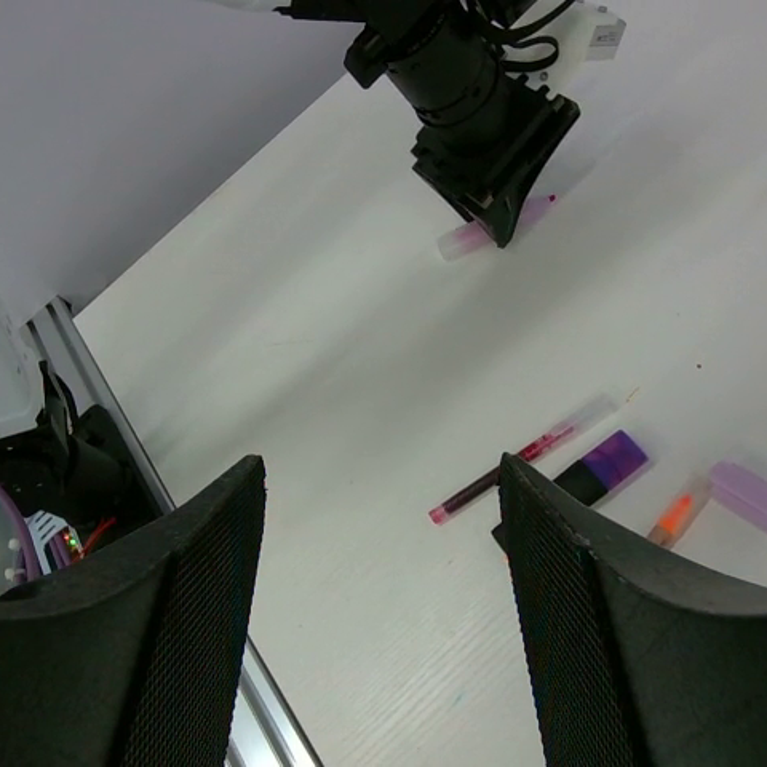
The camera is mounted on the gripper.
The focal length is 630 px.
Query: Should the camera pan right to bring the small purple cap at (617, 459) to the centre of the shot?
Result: yes
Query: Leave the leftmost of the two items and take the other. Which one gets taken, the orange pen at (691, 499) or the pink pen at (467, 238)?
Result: the orange pen
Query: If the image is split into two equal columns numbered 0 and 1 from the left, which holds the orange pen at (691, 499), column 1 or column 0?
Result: column 1
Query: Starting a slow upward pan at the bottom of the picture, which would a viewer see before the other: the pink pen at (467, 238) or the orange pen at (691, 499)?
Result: the orange pen
